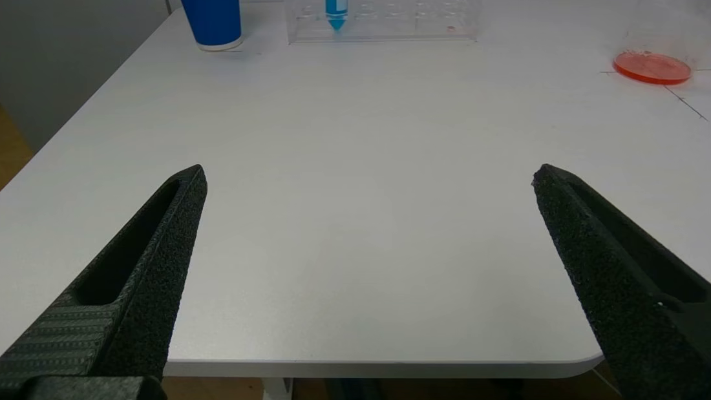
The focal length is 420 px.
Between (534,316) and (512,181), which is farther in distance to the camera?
(512,181)

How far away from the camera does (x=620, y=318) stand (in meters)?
0.086

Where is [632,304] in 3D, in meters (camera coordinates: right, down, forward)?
(0.053, 0.020, 0.082)

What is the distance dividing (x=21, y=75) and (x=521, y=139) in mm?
930

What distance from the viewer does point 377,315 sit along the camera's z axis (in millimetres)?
236

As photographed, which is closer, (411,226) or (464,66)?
(411,226)

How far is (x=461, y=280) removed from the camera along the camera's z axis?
0.831 ft

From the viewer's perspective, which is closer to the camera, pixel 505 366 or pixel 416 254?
pixel 505 366

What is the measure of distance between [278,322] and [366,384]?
61 mm

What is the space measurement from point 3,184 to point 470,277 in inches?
75.67

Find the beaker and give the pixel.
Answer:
(672, 30)

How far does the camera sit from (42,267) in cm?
26.3

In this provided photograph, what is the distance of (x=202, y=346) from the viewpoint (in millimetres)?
223

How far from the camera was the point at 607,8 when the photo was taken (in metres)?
0.611

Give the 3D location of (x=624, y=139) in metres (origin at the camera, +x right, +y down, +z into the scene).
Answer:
(0.227, -0.051, 0.357)

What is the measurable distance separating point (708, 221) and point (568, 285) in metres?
0.123

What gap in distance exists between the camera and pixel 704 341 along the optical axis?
0.069 m

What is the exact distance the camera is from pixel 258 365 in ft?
0.717
